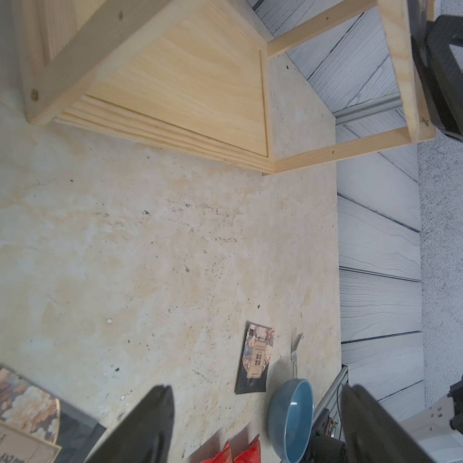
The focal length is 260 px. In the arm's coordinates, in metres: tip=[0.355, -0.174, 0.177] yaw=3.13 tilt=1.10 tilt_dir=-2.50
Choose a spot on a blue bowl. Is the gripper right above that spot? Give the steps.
Blue bowl: pixel (281, 428)
Where the gripper would land: (57, 336)
Offset right in the image ≈ 0.287 m
Offset up in the image ≈ -0.175 m
Image right, in the arm's axes = (cos(yaw), sin(yaw)) = (cos(3.13), sin(3.13)) = (-1.000, 0.012)
Image up, in the arm's axes = (-sin(yaw), cos(yaw)) = (-0.012, -1.000)
Move = offset right × image right + offset up × image up = 0.287 × (-1.000, 0.012) + (-0.175) × (-0.012, -1.000) = (-0.285, 0.178) m
New position = tip + move = (0.355, -0.174) + (-0.285, 0.178) = (0.070, 0.004) m
Length of the move = √((-0.285)² + 0.178²) = 0.336 m
Lined up (within 0.02 m)? 0.336 ≥ 0.02, so no
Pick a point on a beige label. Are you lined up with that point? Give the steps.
Beige label: pixel (0, 444)
Where the gripper would land: (57, 336)
Offset right in the image ≈ -0.025 m
Offset up in the image ≈ -0.054 m
Image right, in the arm's axes = (cos(yaw), sin(yaw)) = (cos(3.13), sin(3.13)) = (-1.000, 0.012)
Image up, in the arm's axes = (-sin(yaw), cos(yaw)) = (-0.012, -1.000)
Move = offset right × image right + offset up × image up = -0.025 × (-1.000, 0.012) + (-0.054) × (-0.012, -1.000) = (0.026, 0.054) m
New position = tip + move = (0.355, -0.174) + (0.026, 0.054) = (0.381, -0.120) m
Length of the move = √(0.026² + 0.054²) = 0.060 m
Lined up (within 0.02 m)? 0.060 ≥ 0.02, so no
